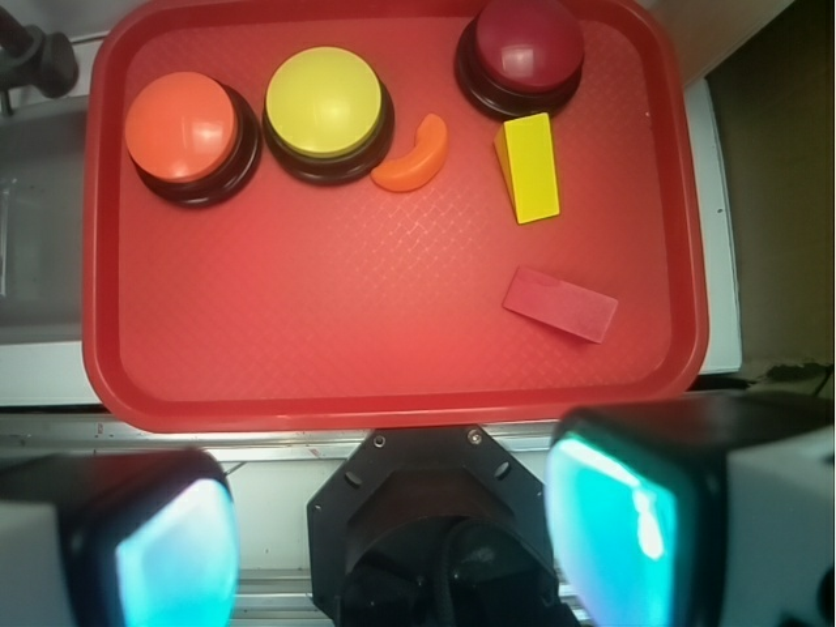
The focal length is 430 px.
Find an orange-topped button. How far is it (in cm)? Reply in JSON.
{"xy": [186, 127], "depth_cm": 27.6}
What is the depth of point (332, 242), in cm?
30.6
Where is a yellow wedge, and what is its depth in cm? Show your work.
Pixel: (529, 166)
Opposite edges: (519, 117), (540, 220)
Size in the image = sqrt((540 - 519)^2 + (220 - 117)^2) = 105 px
Physical size ≈ 7.1 cm
Distance = focal length * physical size / size in the image = 430 * 7.1 / 105 = 29.1 cm
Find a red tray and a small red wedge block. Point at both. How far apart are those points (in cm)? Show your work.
Red tray: pixel (325, 340), depth ≈ 30.3 cm
Small red wedge block: pixel (559, 303), depth ≈ 29.3 cm
Difference across the image ≈ 16.3 cm
Depth difference = 30.3 - 29.3 = 1.0 cm
Total distance = sqrt(difference across the image^2 + depth difference^2) = sqrt(16.3^2 + 1.0^2) = 16.3 cm
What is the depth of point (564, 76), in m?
0.284
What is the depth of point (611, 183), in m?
0.312
